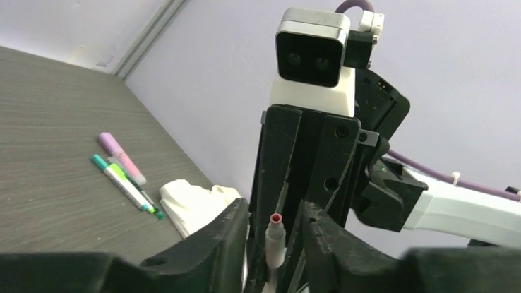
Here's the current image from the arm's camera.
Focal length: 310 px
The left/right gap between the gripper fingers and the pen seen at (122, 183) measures 25.5 centimeters left.
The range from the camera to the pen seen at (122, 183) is 49.9 centimeters.
